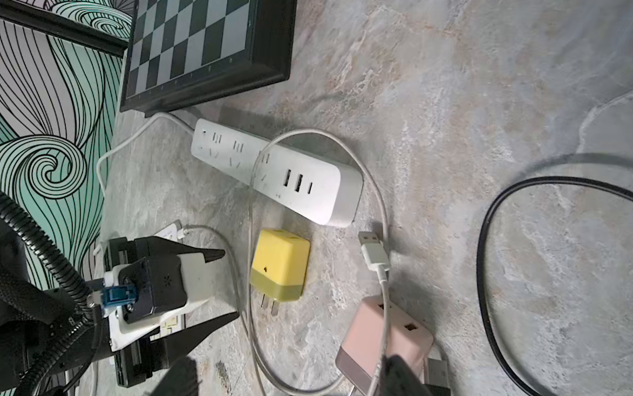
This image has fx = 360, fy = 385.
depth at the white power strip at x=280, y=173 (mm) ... 287
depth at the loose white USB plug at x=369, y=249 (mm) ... 237
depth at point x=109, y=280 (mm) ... 248
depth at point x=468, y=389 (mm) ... 209
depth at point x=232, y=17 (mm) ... 333
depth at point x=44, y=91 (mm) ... 644
